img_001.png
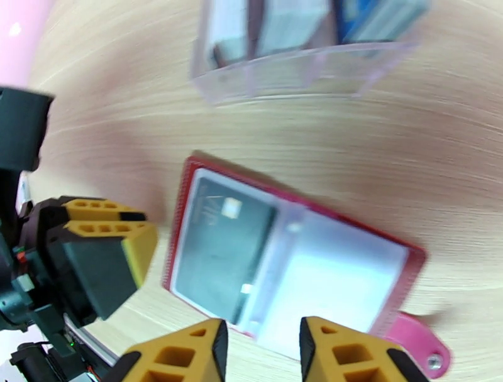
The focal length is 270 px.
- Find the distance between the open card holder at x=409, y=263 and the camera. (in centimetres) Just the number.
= 12.4
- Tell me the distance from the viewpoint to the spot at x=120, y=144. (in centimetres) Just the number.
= 19.9
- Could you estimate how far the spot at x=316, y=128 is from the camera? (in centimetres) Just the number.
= 14.0
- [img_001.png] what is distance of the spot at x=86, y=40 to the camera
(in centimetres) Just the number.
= 22.2
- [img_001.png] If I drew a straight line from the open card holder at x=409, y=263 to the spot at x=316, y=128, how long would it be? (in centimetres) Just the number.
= 9.1
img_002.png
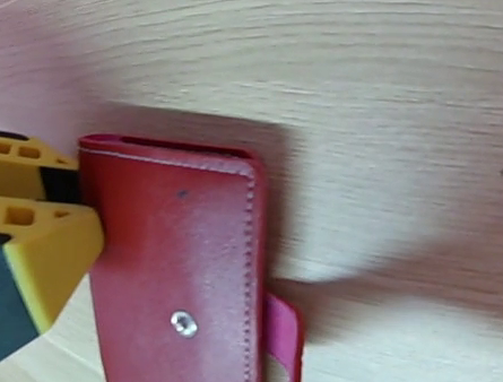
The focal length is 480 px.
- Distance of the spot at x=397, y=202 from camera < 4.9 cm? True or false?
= False
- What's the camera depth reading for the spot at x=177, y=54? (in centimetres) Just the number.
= 14.4
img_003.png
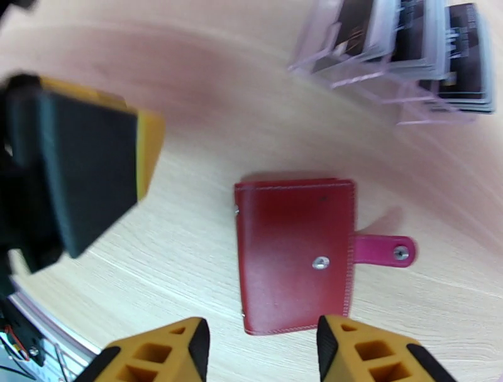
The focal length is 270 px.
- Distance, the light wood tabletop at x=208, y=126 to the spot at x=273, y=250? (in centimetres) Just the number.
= 9.1
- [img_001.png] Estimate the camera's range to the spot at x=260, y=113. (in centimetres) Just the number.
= 15.1
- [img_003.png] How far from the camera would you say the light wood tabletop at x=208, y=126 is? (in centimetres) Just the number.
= 17.1
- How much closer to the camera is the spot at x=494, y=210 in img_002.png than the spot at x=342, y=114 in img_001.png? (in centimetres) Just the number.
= 3.3
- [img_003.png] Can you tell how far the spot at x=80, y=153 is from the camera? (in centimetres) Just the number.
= 6.5
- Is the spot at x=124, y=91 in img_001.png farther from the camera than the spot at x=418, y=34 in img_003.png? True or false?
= True
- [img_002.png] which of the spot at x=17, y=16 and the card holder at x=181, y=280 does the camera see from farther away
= spot at x=17, y=16
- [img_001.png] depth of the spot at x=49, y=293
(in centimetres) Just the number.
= 9.7
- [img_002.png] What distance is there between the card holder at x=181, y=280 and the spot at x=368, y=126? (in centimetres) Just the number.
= 7.1
